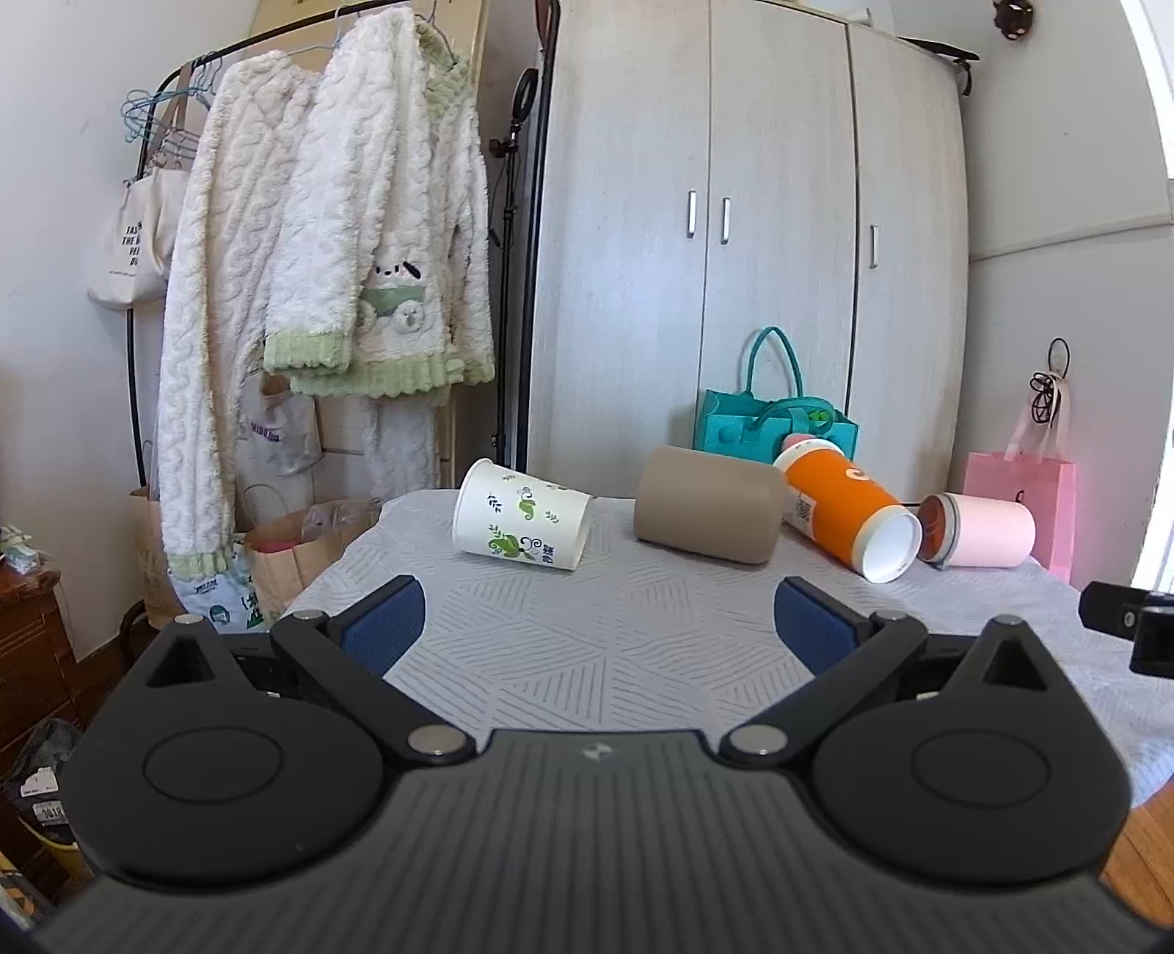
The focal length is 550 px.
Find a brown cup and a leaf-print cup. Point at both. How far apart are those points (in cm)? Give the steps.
Brown cup: pixel (711, 505), depth ~ 37.6 cm
Leaf-print cup: pixel (507, 514), depth ~ 34.3 cm
Difference across the image ~ 13.7 cm
Depth difference = 37.6 - 34.3 = 3.3 cm
Distance = sqrt(difference across the image**2 + depth difference**2) = sqrt(13.7**2 + 3.3**2) = 14.1 cm
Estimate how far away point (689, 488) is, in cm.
38.1
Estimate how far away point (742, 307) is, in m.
1.068
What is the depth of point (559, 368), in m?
1.076
